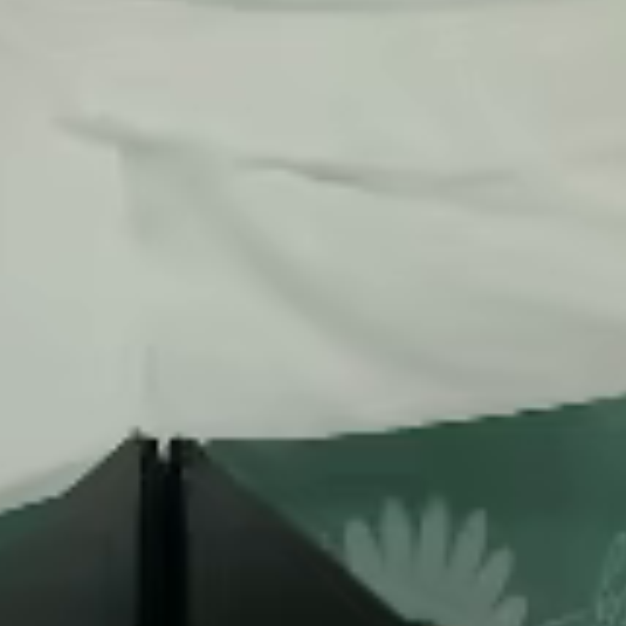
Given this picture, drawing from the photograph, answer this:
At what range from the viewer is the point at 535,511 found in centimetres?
50.0

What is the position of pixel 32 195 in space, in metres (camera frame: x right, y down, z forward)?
(-0.074, -0.031, 0.367)

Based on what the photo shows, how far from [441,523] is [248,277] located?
0.370 ft

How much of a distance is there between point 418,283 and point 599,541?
133mm

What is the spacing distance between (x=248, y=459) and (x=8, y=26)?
0.142m

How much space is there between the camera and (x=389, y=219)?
0.452 meters

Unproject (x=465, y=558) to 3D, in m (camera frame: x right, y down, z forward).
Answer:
(0.050, 0.081, 0.472)

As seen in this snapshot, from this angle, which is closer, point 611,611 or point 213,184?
point 213,184

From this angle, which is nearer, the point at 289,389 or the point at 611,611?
the point at 289,389

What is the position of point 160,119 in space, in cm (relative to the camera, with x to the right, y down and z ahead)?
(-4.3, -5.5, 39.6)

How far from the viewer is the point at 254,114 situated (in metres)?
0.419

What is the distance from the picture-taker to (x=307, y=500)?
1.398 ft

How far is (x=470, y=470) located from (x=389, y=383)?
50 mm

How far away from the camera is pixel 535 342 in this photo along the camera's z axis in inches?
19.61

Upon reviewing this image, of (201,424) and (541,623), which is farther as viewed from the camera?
(541,623)

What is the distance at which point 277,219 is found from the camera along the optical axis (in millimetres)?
421

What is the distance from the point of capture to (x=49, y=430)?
36.6cm

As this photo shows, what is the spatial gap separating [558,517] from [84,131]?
0.231 metres

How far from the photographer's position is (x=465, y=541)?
47.3cm

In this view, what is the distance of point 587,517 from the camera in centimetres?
52.1

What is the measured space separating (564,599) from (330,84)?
202 mm
